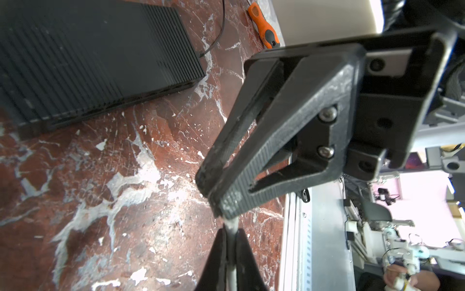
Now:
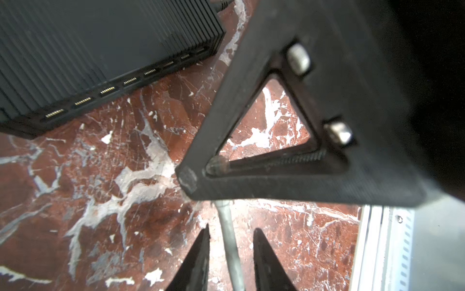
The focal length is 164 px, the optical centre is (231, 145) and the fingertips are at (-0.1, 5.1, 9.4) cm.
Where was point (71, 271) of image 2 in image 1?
[55, 279]
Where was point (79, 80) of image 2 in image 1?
[101, 94]
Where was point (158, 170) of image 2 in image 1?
[146, 176]
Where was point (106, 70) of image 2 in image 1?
[122, 89]
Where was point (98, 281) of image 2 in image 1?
[84, 286]
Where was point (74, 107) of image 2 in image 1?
[83, 115]
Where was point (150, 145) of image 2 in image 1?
[139, 154]
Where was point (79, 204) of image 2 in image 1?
[69, 207]
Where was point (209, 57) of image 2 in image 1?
[187, 88]
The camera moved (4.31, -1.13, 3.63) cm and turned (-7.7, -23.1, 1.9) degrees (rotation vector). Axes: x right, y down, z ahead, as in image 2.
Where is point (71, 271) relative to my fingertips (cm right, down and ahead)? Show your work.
Same point in image 1: (55, 279)
Lens distortion: small
With the camera's turn undone = (55, 279) rotated by (7.7, 23.1, -1.9) degrees = (168, 223)
Disparity in x = 168 - 71 = 97 px
Pixels from centre = 168 - 231 = -63 px
Depth = (focal length * move right - pixels from centre * move ahead) / disparity = (164 * 4.31 - (-63) * 3.63) / 97 = (706.84 - (-228.69)) / 97 = 935.53 / 97 = 9.6 cm
Right of the camera ≈ -9.5 cm
Down from the camera ≈ 7.0 cm
Offset = (right, down, depth) - fingertips = (-9.5, 7.0, 9.6) - (-0.1, 5.1, 9.4) = (-9.4, 1.9, 0.2) cm
Would the fingertips close on that exact spot? no
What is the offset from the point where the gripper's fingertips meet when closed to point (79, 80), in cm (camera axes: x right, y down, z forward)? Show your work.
Same point in image 1: (101, 94)
Lens distortion: small
With the camera's turn undone = (101, 94) rotated by (7.7, 23.1, -1.9) degrees = (181, 84)
Disparity in x = 181 - 79 = 102 px
Pixels from centre = 181 - 231 = -50 px
Depth = (focal length * move right - pixels from centre * move ahead) / disparity = (164 * 4.31 - (-50) * 3.63) / 102 = (706.84 - (-181.5)) / 102 = 888.34 / 102 = 8.7 cm
Right of the camera ≈ -8.1 cm
Down from the camera ≈ -3.2 cm
Offset = (right, down, depth) - fingertips = (-8.1, -3.2, 8.7) - (-0.1, 5.1, 9.4) = (-8.0, -8.3, -0.7) cm
Would the fingertips close on that exact spot? no
